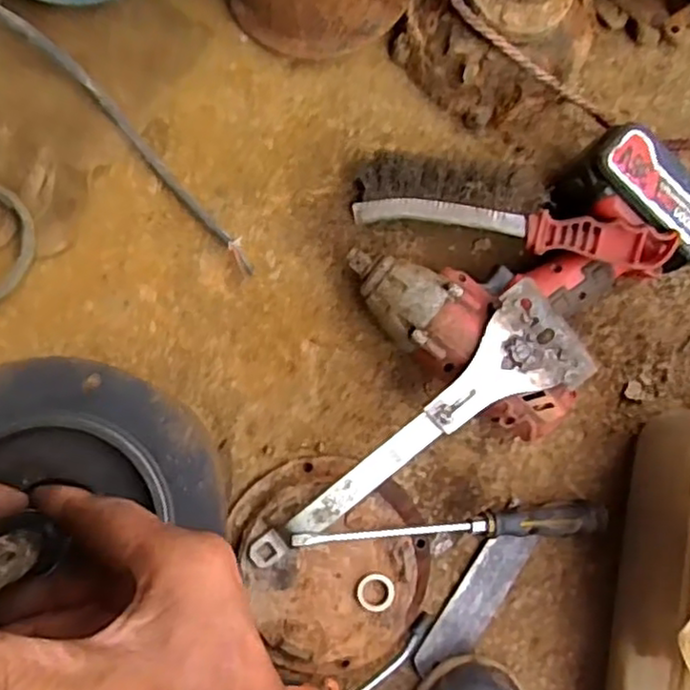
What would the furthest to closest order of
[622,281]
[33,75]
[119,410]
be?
[622,281], [33,75], [119,410]

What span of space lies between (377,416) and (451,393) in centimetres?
7.3

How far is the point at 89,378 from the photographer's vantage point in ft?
0.996

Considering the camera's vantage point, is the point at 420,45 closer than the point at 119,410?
No

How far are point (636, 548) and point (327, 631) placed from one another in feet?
0.780

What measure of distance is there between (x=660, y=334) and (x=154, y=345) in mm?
397

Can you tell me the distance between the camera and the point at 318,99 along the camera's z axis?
0.531 meters

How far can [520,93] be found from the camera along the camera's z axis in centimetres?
51.7

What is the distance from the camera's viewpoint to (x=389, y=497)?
502 millimetres

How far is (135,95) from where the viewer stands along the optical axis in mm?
501

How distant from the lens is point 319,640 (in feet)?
1.526

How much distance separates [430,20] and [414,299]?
21.2 cm

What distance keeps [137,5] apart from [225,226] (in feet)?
0.561

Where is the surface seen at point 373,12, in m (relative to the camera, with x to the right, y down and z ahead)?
(0.020, -0.232, 0.491)

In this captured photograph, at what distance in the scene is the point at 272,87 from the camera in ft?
1.726

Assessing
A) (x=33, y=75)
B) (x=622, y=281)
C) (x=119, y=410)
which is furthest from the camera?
(x=622, y=281)

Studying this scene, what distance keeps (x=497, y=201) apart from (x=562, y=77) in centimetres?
12.4

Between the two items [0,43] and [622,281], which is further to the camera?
[622,281]

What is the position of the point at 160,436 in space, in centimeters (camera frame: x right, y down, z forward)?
(-8.2, 4.1, 30.5)

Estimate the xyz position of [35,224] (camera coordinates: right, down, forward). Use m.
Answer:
(-0.214, -0.083, 0.478)

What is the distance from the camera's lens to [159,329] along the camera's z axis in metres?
0.497

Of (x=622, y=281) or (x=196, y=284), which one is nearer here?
(x=196, y=284)

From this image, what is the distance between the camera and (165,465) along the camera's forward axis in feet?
0.997
